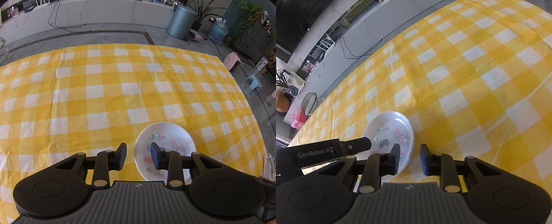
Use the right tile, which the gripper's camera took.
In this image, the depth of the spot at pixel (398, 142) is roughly 17.9 centimeters.
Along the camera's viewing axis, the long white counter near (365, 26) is 115.6 centimeters out.
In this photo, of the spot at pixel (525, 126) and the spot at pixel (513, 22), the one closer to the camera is the spot at pixel (525, 126).
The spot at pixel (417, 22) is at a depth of 30.3 centimeters.
